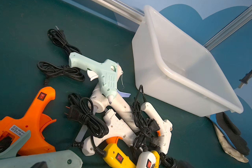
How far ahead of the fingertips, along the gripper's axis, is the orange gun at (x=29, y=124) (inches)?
The orange gun at (x=29, y=124): 3.5 in.
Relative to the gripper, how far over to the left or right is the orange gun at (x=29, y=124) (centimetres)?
12.5 cm to the left, roughly.
